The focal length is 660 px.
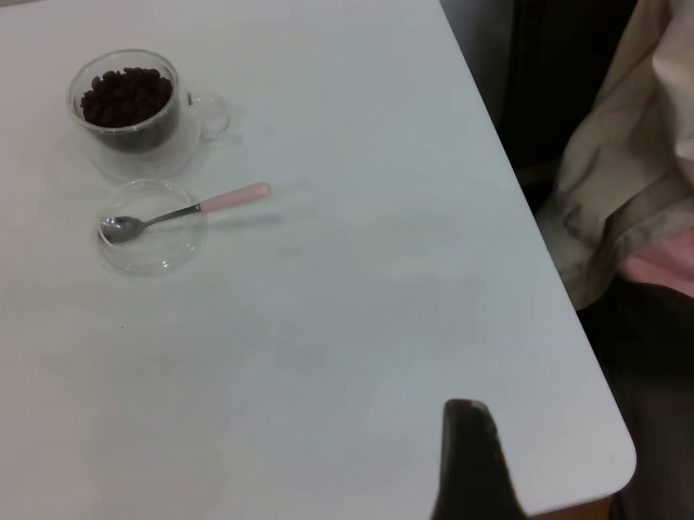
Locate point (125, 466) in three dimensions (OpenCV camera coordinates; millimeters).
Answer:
(-149, 139, 459)

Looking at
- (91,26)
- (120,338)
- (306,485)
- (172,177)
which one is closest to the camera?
(306,485)

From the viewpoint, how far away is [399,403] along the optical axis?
1.555 feet

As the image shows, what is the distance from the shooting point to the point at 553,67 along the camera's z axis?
751 mm

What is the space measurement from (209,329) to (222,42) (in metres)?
0.317

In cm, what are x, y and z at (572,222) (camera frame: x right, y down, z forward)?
(28.1, -5.3, 81.0)

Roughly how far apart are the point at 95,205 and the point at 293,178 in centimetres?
17.1

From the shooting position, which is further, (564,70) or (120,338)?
(564,70)

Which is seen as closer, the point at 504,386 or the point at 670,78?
the point at 504,386

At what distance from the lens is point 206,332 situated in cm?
50.8

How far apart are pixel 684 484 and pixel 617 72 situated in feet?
1.423

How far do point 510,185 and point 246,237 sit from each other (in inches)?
9.02

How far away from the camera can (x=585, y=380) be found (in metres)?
0.479

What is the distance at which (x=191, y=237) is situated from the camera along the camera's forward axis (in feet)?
1.810

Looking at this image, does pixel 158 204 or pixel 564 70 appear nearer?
pixel 158 204

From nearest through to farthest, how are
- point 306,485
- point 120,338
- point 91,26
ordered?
point 306,485, point 120,338, point 91,26

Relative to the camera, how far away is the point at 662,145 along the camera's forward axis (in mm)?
679

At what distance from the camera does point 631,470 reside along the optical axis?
0.446m

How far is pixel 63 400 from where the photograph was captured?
485mm

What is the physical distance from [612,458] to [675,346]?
32.4cm

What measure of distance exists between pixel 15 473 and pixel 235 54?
16.66 inches

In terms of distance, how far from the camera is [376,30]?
0.669m

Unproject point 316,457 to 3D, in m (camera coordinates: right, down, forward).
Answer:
(-0.017, 0.133, 0.457)
